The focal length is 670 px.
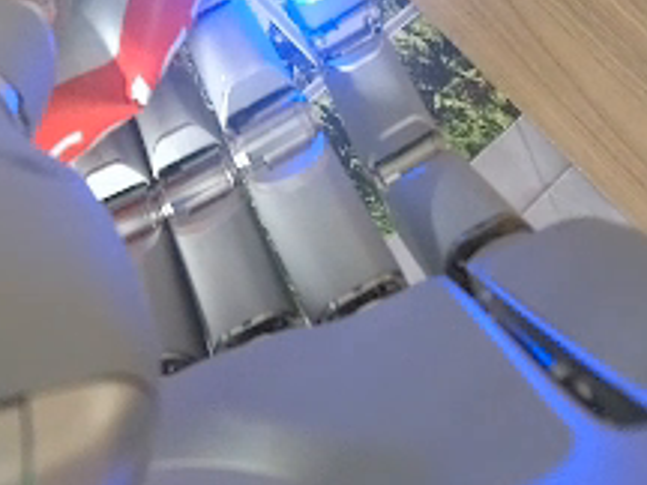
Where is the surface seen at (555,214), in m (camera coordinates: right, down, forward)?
(0.160, -0.021, 0.498)

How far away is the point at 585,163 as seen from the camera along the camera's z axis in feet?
1.619

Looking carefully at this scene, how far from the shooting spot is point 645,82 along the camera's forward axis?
0.407m

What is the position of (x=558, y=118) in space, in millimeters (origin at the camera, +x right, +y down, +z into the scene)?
(162, -83, 489)

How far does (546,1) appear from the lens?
0.427 m

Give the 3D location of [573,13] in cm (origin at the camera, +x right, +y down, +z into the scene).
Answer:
(14.9, -12.9, 41.6)

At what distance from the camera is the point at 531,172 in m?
0.505

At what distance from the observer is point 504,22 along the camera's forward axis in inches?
18.49

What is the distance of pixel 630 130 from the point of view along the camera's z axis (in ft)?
1.449

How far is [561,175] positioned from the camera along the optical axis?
0.506 meters

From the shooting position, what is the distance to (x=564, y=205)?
19.69 inches

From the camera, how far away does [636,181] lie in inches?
18.30
